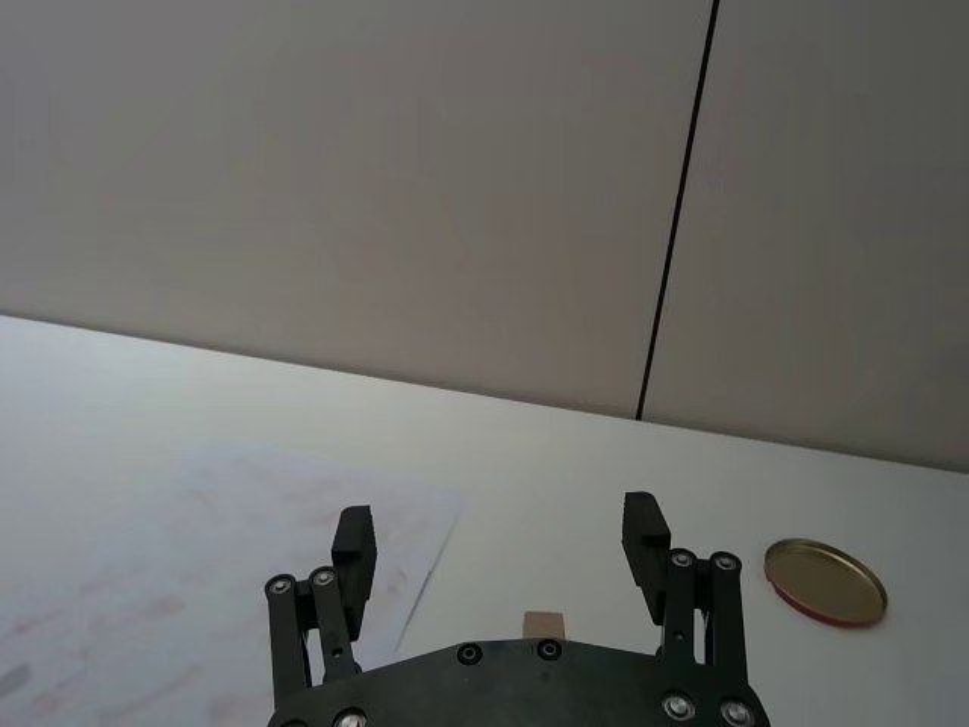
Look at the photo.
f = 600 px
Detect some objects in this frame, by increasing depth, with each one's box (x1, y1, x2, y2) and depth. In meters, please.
brown wooden block: [522, 612, 566, 639], 0.268 m
white paper sheet: [0, 447, 457, 727], 0.303 m
gold jar lid: [765, 539, 887, 627], 0.350 m

